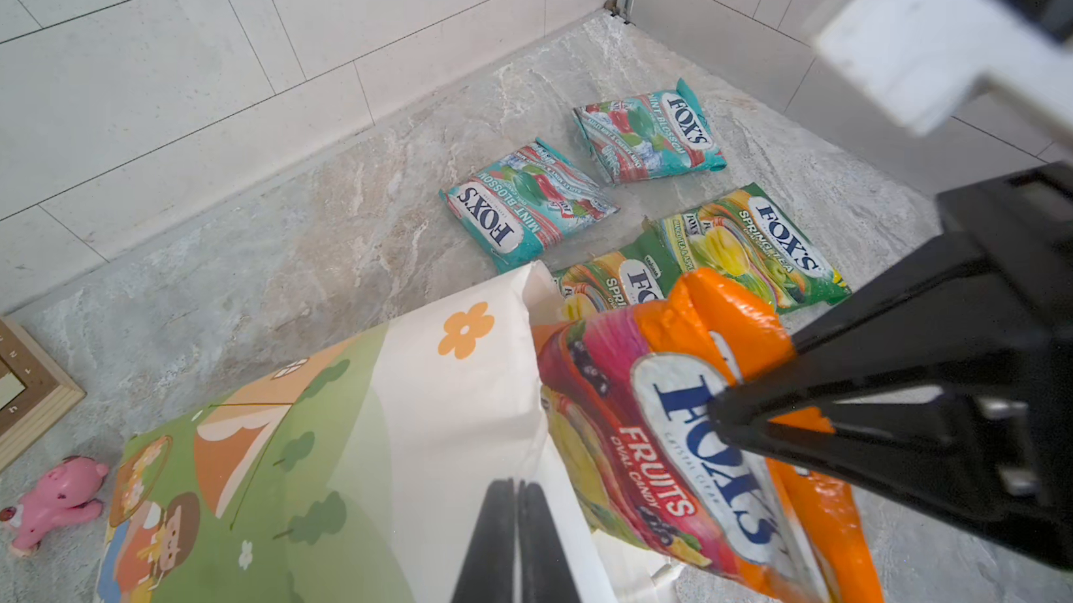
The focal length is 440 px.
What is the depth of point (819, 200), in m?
0.488
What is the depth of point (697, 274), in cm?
14.2
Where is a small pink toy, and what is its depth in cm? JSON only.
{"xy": [60, 504], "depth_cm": 31.3}
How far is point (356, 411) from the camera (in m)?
0.161
